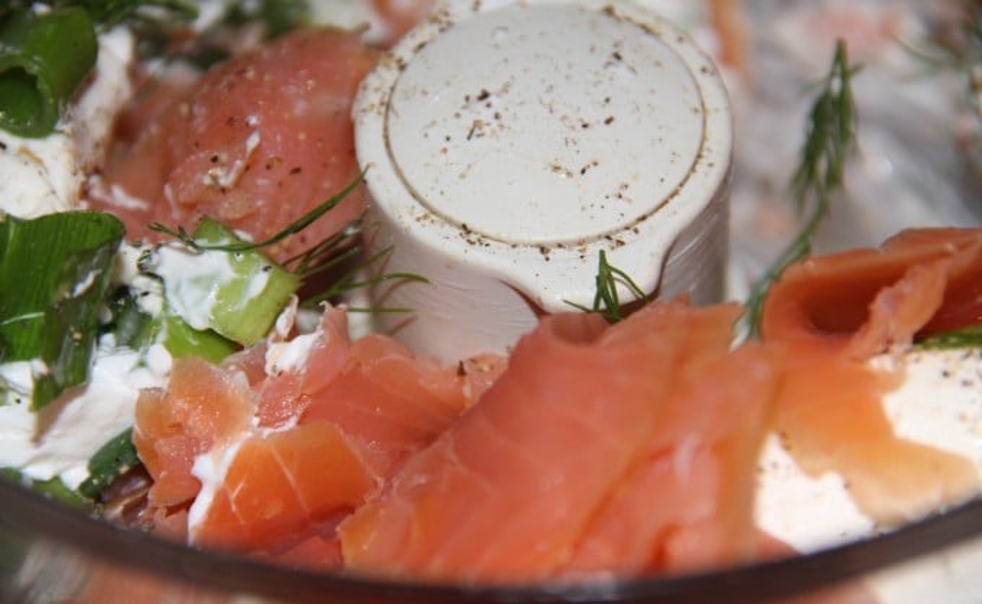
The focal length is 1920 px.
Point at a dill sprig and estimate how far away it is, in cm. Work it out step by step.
Pixel: (813, 174)
Endpoints: (758, 335), (845, 44)
Apparent span = √((845 - 758)² + (335 - 44)²) = 304 px
Actual span ≈ 4.3 cm
Depth = focal length × actual span / apparent span = 1920 × 4.3 / 304 = 27.2 cm
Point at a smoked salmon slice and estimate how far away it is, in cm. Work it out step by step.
Pixel: (533, 453)
Endpoints: (383, 574), (735, 308)
Apparent span = √((735 - 383)² + (574 - 308)²) = 441 px
Actual span ≈ 4.4 cm
Depth = focal length × actual span / apparent span = 1920 × 4.4 / 441 = 19.2 cm
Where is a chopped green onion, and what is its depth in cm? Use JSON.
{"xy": [194, 340], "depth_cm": 22.1}
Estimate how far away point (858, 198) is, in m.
0.280
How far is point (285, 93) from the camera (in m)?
0.240
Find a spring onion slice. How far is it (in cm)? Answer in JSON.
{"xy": [110, 464], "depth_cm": 21.9}
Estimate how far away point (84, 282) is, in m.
0.208
